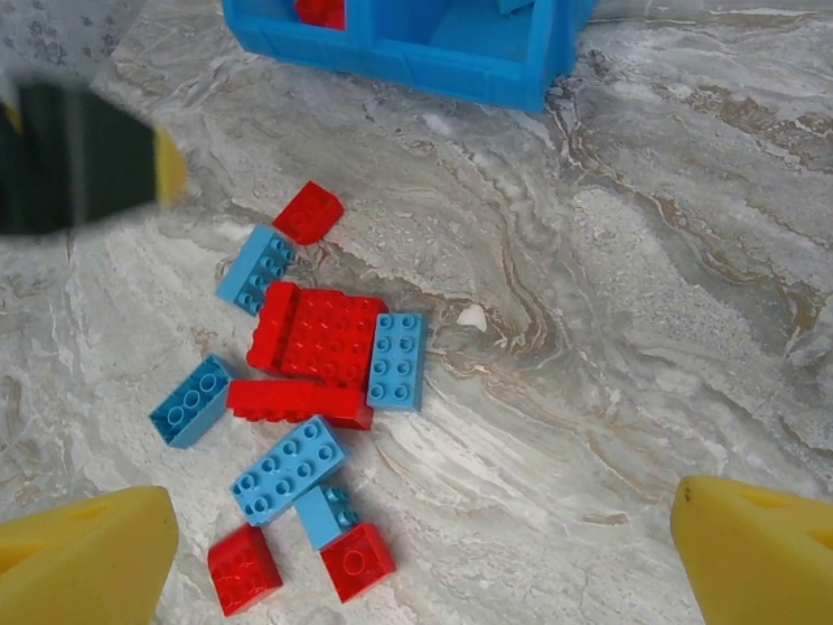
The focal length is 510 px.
> Suppose the gripper picks items starting from the bottom of the frame and working up. Which of the light blue lego at <264, 257> or the blue brick at <307, 455> does it pick first?
A. the light blue lego B. the blue brick
B.
> In photo terms, if a rope tied to the light blue lego at <264, 257> is pulled rightwards, does the light blue lego at <264, 257> move away from the centre or toward the centre?
A. toward the centre B. away from the centre
A.
